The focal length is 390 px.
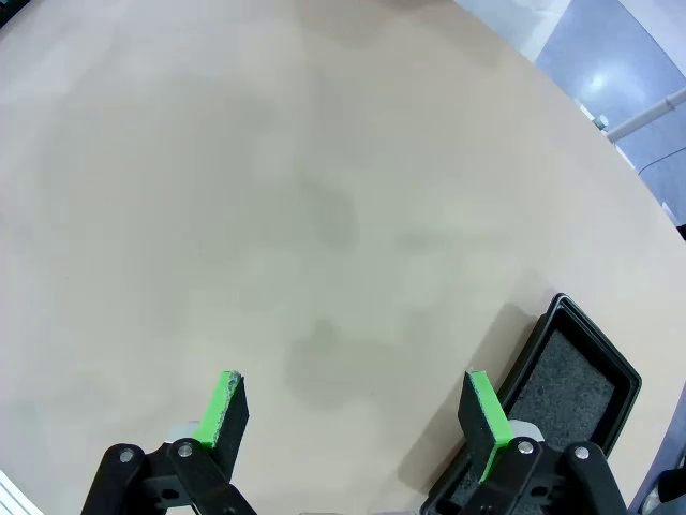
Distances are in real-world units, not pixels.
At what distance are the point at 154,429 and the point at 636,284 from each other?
437mm

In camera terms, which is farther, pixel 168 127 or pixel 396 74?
pixel 396 74

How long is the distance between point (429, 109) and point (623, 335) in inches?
10.85

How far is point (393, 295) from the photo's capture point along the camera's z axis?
0.864ft

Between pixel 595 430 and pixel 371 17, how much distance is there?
41.8cm

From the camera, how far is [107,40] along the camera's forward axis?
252mm

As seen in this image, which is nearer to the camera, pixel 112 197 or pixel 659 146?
pixel 112 197

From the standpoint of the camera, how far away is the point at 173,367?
0.23 m

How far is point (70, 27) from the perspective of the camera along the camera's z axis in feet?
0.81

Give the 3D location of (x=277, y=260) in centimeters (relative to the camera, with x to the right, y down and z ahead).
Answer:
(-4.5, -0.3, 25.3)

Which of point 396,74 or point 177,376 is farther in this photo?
point 396,74

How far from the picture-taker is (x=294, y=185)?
0.26 meters

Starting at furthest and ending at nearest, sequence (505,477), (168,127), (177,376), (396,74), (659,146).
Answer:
1. (659,146)
2. (396,74)
3. (168,127)
4. (177,376)
5. (505,477)

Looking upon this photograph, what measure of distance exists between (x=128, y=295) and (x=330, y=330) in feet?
0.46

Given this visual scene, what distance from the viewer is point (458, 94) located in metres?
0.30

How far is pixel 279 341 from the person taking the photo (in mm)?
246

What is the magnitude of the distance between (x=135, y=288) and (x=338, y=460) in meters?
0.18

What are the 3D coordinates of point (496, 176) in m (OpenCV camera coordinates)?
(0.124, -0.073, 0.293)

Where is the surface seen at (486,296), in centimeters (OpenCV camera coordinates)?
(10.6, 2.3, 27.5)

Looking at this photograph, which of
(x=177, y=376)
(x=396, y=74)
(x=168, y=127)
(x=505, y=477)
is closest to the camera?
(x=505, y=477)

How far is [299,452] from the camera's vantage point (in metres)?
0.24

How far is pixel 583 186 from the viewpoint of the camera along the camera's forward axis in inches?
12.22

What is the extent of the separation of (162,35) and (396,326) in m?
0.30
